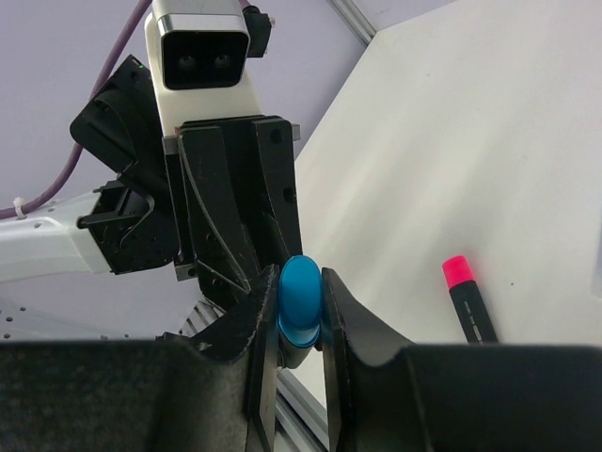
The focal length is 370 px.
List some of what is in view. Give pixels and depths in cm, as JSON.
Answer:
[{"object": "cap", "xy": [301, 292], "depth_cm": 12.2}]

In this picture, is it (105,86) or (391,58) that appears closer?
(105,86)

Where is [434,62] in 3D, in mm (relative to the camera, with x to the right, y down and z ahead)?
(218, -283, 618)

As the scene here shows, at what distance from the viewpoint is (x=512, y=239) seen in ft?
1.186

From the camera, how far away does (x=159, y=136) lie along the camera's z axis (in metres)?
0.255

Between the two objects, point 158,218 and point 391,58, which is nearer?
point 158,218

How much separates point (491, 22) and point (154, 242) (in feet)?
1.932

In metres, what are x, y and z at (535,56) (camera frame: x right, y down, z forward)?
(0.292, -0.218, 0.460)

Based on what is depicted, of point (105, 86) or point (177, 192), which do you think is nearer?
point (177, 192)

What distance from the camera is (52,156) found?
2.038 feet

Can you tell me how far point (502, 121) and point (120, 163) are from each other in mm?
424

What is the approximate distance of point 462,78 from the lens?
0.542 m

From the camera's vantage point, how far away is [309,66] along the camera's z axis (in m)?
0.836

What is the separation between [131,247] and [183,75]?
0.164 m

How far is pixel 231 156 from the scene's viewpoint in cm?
20.2

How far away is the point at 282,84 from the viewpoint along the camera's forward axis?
81.0 cm

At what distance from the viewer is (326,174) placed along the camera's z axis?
0.682 m

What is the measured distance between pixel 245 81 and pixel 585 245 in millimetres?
308
